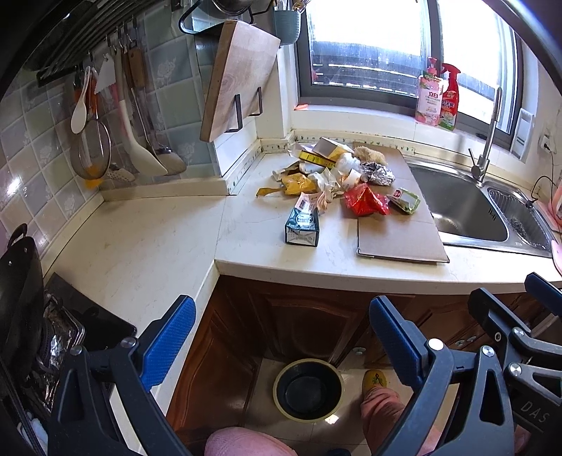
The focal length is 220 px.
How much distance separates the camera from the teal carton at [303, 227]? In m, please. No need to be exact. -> Roughly 0.32 m
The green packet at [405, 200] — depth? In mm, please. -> Roughly 384 mm
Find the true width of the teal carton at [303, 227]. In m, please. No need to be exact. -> Roughly 0.05 m
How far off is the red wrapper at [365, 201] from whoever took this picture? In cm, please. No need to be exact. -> Roughly 36 cm
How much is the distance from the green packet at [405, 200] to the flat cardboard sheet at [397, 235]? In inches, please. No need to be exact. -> Roughly 4 in
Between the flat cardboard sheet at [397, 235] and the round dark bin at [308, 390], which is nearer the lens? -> The flat cardboard sheet
